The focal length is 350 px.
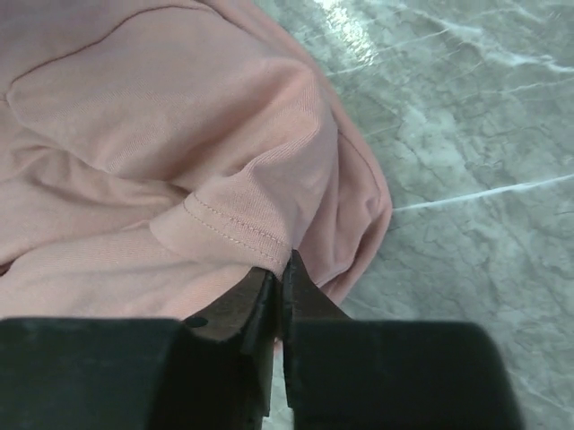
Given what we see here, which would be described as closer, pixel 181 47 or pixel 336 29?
pixel 181 47

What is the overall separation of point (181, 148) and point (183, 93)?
0.068ft

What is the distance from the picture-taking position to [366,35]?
170mm

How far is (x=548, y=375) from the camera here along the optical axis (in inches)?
7.44

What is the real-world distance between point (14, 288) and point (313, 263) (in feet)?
0.456

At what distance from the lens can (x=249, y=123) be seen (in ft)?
0.452

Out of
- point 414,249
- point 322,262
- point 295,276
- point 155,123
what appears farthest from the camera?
point 414,249

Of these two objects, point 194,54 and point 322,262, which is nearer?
point 194,54

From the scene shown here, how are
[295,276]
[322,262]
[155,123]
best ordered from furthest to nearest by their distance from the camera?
[322,262] → [155,123] → [295,276]

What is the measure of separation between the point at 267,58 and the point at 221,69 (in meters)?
0.018

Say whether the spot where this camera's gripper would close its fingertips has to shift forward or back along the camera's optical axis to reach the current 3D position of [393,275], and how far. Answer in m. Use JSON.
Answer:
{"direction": "forward", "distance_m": 0.045}

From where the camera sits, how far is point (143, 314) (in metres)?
0.154

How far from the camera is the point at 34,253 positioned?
0.540 ft

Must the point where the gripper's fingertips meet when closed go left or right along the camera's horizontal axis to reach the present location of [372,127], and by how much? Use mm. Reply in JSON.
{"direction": "right", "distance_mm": 45}

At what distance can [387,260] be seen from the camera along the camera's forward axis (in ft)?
0.633

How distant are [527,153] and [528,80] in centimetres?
3.4

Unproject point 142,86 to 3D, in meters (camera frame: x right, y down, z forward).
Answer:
(-0.059, -0.049, 0.135)

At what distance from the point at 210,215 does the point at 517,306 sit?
166 millimetres

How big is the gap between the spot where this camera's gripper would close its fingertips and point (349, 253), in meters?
0.038

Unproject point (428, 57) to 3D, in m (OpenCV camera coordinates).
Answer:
(0.064, -0.074, 0.166)

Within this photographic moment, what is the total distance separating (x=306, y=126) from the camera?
0.129m

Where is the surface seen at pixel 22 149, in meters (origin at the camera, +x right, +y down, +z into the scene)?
(-0.146, -0.034, 0.187)

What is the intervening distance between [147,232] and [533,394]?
0.724 feet

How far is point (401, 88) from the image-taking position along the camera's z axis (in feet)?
0.563

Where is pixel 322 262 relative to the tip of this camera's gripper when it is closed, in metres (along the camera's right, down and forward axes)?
(0.019, 0.004, 0.015)

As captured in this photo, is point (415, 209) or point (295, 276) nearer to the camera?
point (295, 276)

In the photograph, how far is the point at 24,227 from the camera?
170 millimetres
